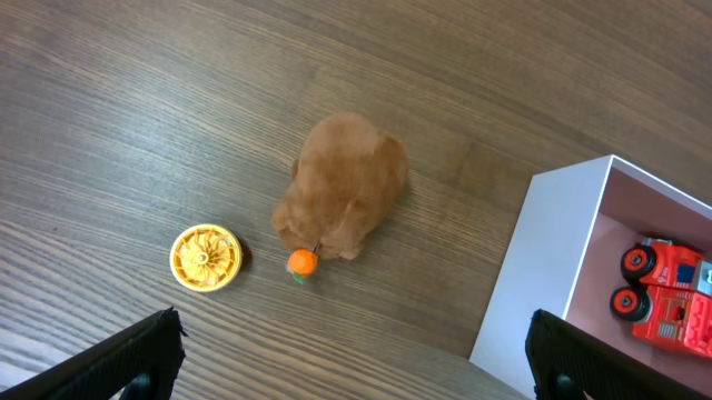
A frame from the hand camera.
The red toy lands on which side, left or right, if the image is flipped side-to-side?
Left
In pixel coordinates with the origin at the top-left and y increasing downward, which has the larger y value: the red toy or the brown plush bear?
The red toy
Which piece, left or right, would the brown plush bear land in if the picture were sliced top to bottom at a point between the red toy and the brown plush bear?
Left
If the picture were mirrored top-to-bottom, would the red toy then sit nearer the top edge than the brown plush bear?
Yes
